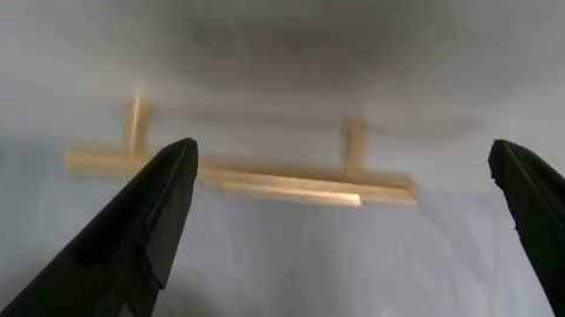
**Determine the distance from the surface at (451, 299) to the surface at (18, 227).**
64.1 centimeters

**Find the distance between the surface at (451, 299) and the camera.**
51.2 centimeters

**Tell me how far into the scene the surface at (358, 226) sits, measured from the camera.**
54.4 centimeters

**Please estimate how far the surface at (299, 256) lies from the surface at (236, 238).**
9.4 centimeters

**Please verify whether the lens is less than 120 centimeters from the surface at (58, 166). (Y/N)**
Y

